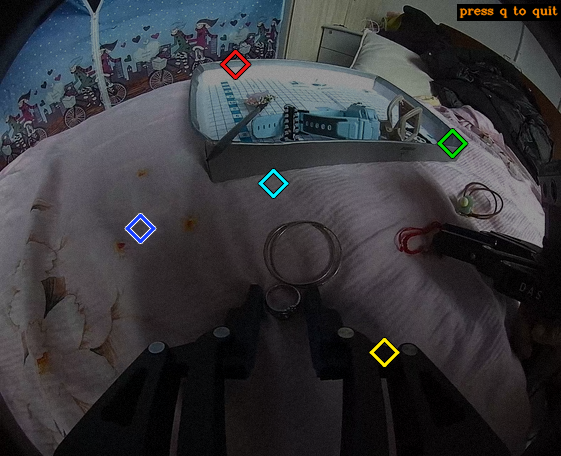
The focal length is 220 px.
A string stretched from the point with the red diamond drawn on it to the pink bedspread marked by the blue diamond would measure 30.3 centimeters.
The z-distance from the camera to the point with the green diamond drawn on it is 23.4 centimeters.
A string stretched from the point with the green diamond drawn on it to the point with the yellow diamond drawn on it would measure 34.1 centimeters.
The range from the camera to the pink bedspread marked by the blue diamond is 11.3 centimeters.
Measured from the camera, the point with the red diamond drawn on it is 25.4 centimeters away.
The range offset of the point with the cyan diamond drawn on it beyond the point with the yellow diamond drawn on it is 8.8 centimeters.
